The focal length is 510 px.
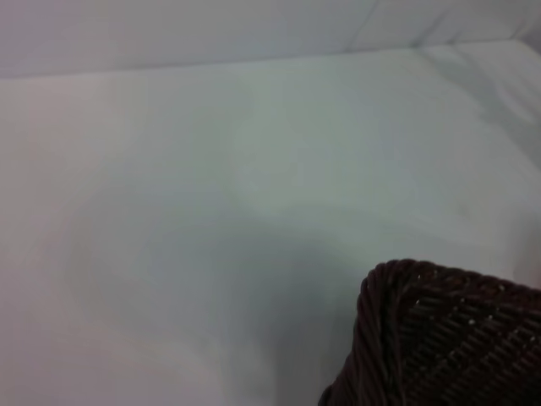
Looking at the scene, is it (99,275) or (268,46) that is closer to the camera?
(99,275)

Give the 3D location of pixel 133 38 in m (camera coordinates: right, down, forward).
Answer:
(-0.092, -0.118, 0.366)

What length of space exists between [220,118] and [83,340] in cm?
20.2

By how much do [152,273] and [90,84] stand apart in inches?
6.26

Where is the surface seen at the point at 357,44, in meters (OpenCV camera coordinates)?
(0.093, -0.162, 0.520)

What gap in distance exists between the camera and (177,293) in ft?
0.96

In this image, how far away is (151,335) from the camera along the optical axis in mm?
273

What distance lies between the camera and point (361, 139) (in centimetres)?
45.4

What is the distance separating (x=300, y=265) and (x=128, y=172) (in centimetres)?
12.8

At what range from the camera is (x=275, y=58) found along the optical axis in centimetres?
47.1

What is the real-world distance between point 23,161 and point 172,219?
0.09 m

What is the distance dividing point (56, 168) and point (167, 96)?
0.11 m

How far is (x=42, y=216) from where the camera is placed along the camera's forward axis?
293 mm

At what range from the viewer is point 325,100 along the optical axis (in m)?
0.47

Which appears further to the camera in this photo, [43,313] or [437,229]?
[437,229]

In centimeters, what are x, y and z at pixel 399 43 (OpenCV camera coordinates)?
(14.6, -17.5, 56.2)

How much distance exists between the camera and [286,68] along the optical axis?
0.47 meters

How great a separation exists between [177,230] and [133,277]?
4.5cm

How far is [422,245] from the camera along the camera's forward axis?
403mm

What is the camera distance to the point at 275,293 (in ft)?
1.05

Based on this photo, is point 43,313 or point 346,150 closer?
point 43,313
